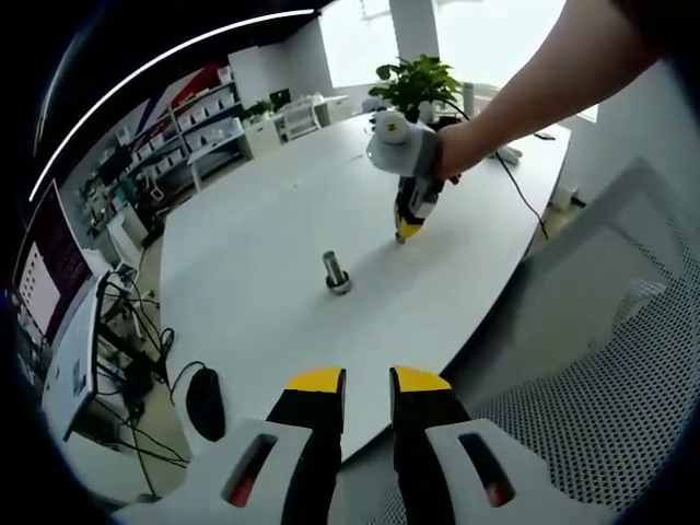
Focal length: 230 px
What's the range from the camera to the white table at <252, 273>?
A: 41 centimetres
B: 80 centimetres
A

Along the viewing direction, how far away is the potted plant at <416, 82>?
A: 37 centimetres
B: 314 centimetres
C: 154 centimetres
D: 75 centimetres
D

Checking: how far is the spot at pixel <527, 298> from the white table at <252, 273>?
A: 216 centimetres
B: 48 centimetres
C: 102 centimetres
D: 23 centimetres
B

Is the camera more than 60 centimetres away from the steel threaded stud at <336, 271>?
A: No
B: Yes
A

Next: depth of the spot at pixel <329, 92> minus depth of the spot at pixel <481, 302>.
A: 686 centimetres
B: 347 centimetres
B

Now find how far the potted plant at <416, 82> is from the spot at pixel <325, 213>.
A: 79 centimetres
B: 168 centimetres
C: 358 centimetres
D: 37 centimetres
A

The spot at pixel <382, 427>: more than 30 centimetres from the lens or not?
A: No
B: Yes
A

